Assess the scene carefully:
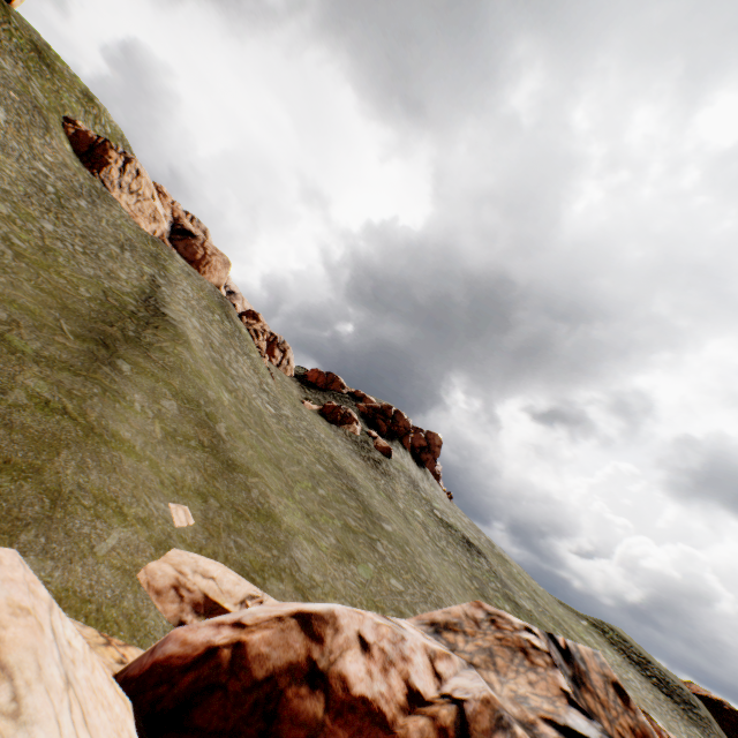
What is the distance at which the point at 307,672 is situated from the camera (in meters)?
5.75

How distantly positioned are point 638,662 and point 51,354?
7504 centimetres

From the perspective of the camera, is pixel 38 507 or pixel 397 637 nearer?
pixel 397 637

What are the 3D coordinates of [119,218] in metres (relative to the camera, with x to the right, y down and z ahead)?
(-26.51, -15.98, 39.19)

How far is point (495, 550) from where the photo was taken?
184 feet

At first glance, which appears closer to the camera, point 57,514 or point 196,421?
point 57,514

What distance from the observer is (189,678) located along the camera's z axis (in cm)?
510

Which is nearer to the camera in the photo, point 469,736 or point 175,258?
point 469,736

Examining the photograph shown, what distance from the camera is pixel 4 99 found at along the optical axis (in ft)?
107

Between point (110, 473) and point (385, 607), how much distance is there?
551 inches

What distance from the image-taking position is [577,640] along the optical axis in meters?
41.8

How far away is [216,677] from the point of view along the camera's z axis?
16.9 feet

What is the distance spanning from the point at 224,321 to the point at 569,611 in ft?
220

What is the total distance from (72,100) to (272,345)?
4368cm

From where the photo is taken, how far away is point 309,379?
217 ft

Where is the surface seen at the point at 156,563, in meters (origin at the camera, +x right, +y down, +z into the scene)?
(-5.99, 5.47, 10.39)

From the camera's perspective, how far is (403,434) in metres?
61.6

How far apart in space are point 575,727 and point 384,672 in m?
4.42

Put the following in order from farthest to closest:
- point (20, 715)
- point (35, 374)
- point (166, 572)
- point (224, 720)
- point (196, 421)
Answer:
point (196, 421) → point (35, 374) → point (166, 572) → point (224, 720) → point (20, 715)

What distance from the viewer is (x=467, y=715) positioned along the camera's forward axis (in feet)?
21.7

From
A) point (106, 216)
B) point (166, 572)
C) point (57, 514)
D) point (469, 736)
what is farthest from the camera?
point (106, 216)

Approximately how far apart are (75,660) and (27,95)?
57.8 m

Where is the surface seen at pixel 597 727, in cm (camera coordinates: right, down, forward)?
(477, 747, 770)
